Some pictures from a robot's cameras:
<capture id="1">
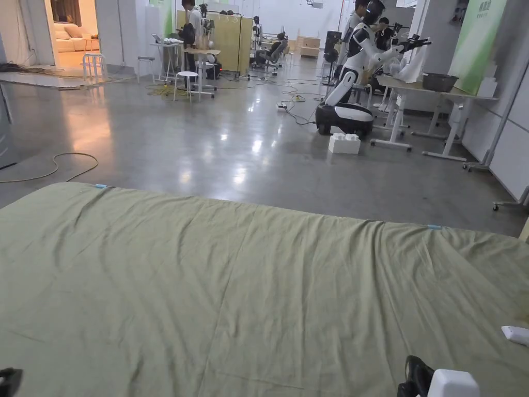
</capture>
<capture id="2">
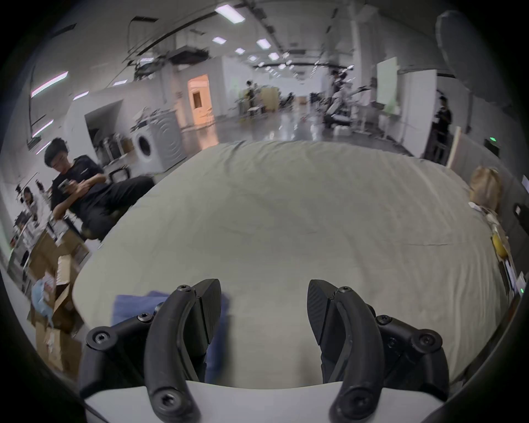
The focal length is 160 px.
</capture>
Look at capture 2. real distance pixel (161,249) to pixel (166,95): 763 cm
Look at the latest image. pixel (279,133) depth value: 323 cm
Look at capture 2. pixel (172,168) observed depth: 202 cm
